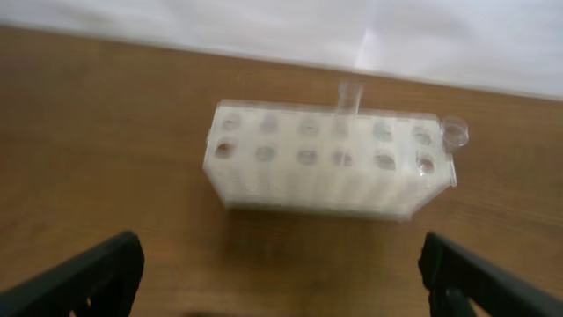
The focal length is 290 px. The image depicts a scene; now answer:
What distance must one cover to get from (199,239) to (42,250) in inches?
5.86

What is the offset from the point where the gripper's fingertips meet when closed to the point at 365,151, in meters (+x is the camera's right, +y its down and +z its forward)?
(0.063, -0.037, 0.118)

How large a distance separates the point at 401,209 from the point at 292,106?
0.561 feet

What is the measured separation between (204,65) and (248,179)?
0.211m

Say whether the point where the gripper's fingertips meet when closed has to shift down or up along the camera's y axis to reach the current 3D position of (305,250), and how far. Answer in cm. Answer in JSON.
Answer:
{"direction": "down", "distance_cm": 5.4}

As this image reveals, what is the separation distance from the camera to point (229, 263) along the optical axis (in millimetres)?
263

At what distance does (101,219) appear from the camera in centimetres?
28.5

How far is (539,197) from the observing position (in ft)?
0.954

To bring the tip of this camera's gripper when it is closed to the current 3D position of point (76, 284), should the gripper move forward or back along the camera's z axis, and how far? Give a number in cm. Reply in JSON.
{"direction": "back", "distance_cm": 2.9}

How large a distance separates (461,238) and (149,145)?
339mm

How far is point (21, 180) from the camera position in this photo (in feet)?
1.006

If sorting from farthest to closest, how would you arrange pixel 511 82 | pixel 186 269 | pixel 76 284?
1. pixel 511 82
2. pixel 186 269
3. pixel 76 284

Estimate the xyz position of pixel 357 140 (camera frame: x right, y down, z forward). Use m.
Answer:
(0.058, -0.016, 0.220)

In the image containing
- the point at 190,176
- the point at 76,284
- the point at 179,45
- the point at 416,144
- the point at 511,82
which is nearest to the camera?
the point at 76,284

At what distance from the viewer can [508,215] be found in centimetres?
28.2

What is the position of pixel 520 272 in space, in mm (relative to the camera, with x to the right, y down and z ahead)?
(215, 100, 256)

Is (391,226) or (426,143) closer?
(426,143)

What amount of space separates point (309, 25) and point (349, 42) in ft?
0.172

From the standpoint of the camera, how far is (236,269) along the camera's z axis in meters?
0.261

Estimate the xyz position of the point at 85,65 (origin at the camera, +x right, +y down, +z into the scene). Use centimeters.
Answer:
(-26.9, -13.2, 39.0)

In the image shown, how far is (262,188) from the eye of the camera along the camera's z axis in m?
0.266

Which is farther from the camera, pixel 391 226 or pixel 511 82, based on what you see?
pixel 511 82

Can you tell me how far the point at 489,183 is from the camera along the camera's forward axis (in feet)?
0.982

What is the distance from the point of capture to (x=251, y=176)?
252mm

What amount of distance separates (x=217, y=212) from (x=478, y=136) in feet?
0.997

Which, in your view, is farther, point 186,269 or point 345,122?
point 186,269

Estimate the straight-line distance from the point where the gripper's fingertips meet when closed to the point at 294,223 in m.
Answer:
0.187
